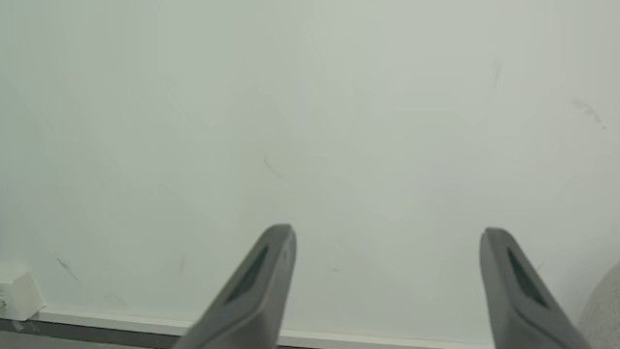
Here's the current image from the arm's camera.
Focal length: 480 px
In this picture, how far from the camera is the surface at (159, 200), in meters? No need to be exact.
Approximately 0.78 m.
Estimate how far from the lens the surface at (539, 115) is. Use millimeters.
Approximately 519 mm.
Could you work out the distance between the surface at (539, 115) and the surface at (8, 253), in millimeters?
Approximately 961 mm.
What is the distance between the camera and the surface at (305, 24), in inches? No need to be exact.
Approximately 23 in.
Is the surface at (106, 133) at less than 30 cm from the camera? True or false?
False.
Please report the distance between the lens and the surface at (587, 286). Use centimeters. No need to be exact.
Approximately 58 cm.
